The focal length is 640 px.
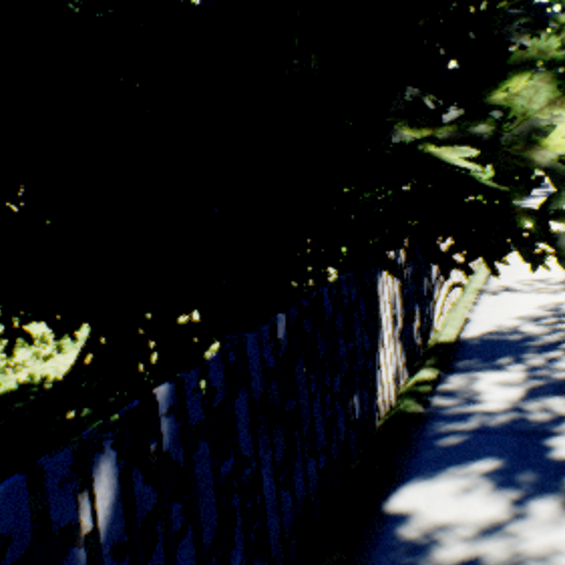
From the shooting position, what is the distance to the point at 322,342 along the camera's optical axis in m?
4.15

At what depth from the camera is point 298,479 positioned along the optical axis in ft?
12.1

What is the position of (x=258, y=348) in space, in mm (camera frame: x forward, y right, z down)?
(3282, -123, 306)

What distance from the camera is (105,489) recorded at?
7.18 feet

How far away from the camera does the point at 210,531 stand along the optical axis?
2798mm

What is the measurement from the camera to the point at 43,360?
28.3 feet

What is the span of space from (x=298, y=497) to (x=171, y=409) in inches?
55.0

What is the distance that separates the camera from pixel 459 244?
4126mm

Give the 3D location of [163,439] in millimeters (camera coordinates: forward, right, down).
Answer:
(2502, -445, 564)

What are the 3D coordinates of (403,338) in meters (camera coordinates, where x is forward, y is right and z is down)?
(6.17, 1.12, 0.48)

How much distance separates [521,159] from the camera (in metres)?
3.40

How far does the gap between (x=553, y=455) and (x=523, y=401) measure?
3.17 ft

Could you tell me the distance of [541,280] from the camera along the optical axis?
32.1 feet

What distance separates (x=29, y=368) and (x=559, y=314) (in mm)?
6586

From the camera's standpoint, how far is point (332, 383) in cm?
430

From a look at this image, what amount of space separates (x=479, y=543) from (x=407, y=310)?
3116 millimetres
